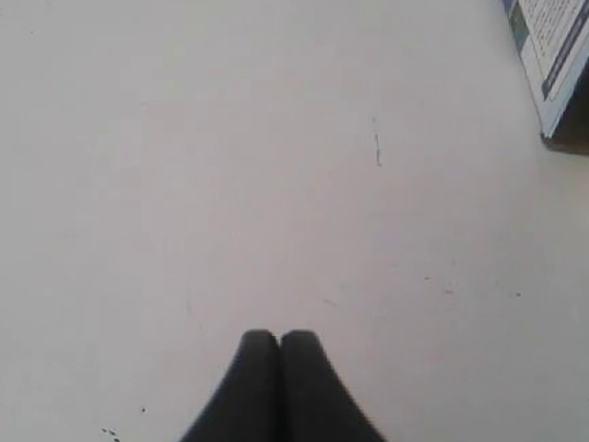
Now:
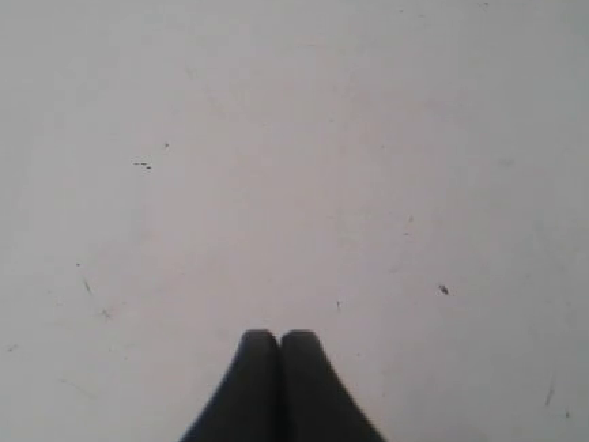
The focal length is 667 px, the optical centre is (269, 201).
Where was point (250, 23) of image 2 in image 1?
[269, 248]
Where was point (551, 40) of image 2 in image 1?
[576, 367]
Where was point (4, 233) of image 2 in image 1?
out of view
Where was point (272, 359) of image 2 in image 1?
on the gripper
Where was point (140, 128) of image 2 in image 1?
[123, 375]
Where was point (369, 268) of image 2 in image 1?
out of view
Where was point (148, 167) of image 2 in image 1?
[120, 440]
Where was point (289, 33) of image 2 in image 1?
[306, 274]
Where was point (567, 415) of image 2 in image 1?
out of view
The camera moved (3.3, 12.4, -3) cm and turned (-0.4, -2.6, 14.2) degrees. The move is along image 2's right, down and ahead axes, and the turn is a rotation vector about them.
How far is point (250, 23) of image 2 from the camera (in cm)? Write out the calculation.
Same point in image 1: (269, 248)
Lens distortion: small
Corrected for the turn = (269, 248) rotated by (0.4, 2.6, -14.2) degrees = (310, 238)
Disparity in y = 238 - 23 = 215 px
Pixels from centre = 238 - 201 = 37 px
Depth = (focal length * move down - pixels from centre * move ahead) / disparity = (667 * 12.4 - 37 * (-3)) / 215 = (8270.8 - (-111)) / 215 = 8381.8 / 215 = 39.0 cm
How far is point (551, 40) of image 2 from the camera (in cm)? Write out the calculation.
Same point in image 1: (576, 367)
Lens distortion: small
Corrected for the turn = (576, 367) rotated by (0.4, 2.6, -14.2) degrees = (645, 280)
Disparity in y = 280 - 40 = 240 px
Pixels from centre = 280 - 201 = 79 px
Depth = (focal length * move down - pixels from centre * move ahead) / disparity = (667 * 12.4 - 79 * (-3)) / 240 = (8270.8 - (-237)) / 240 = 8507.8 / 240 = 35.4 cm
